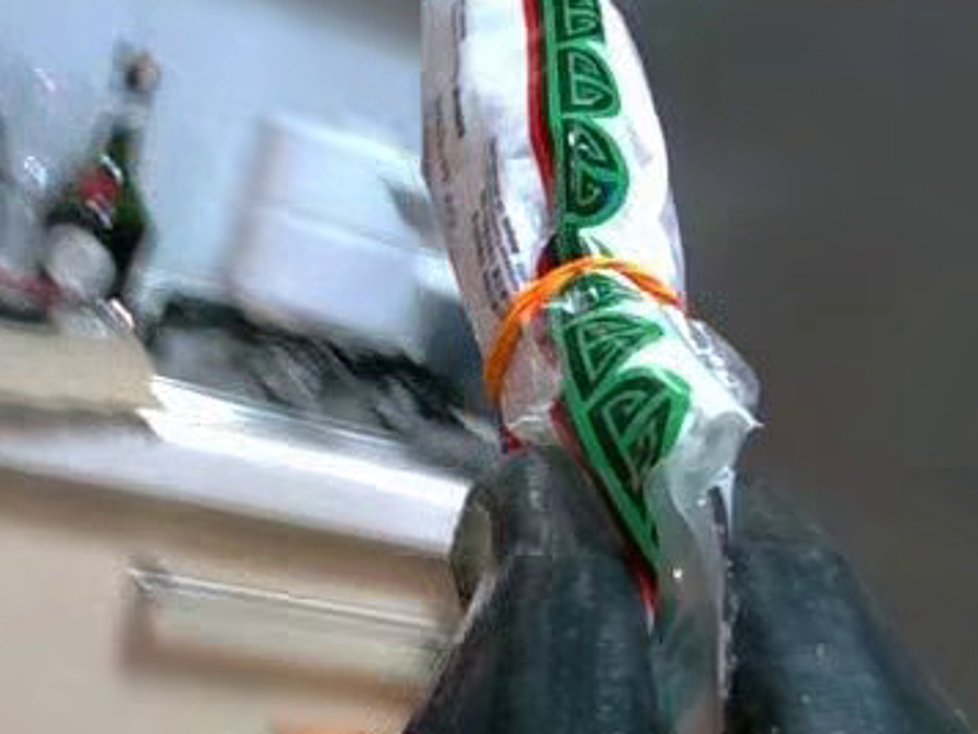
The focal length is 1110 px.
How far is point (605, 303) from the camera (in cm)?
10.1
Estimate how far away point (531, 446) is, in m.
0.09
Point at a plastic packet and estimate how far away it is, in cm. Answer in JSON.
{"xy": [542, 133], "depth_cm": 12.3}
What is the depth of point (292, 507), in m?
0.66
